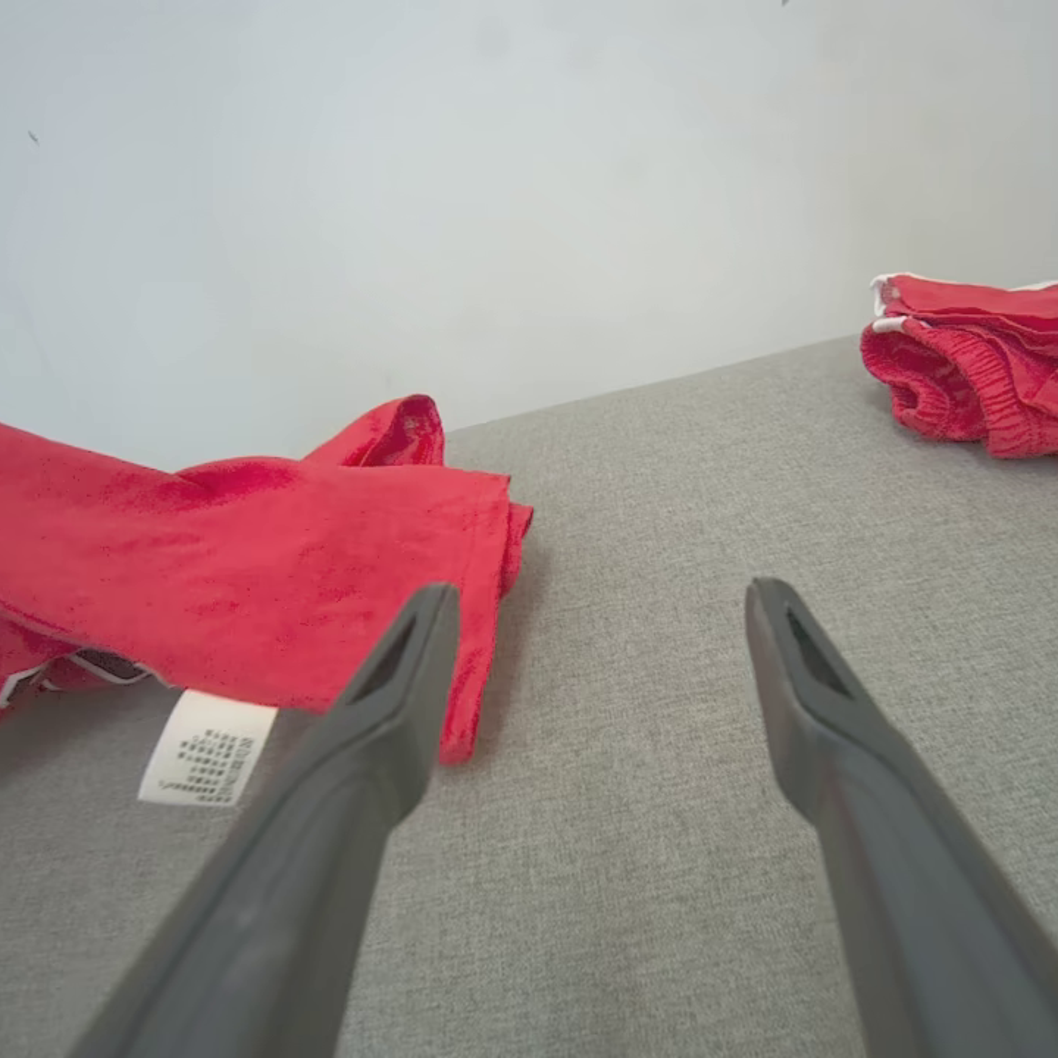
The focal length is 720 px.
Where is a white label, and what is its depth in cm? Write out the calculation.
Position in the image: (212, 739)
Edge pixels: (186, 805), (228, 700)
Span in pixels = √((228 − 186)² + (805 − 700)²) = 113 px
Real span ≈ 3.1 cm
Distance from the camera = focal length × real span / span in pixels = 720 × 3.1 / 113 = 19.8 cm
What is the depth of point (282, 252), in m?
0.57
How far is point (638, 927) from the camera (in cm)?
17.7
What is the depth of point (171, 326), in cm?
59.7
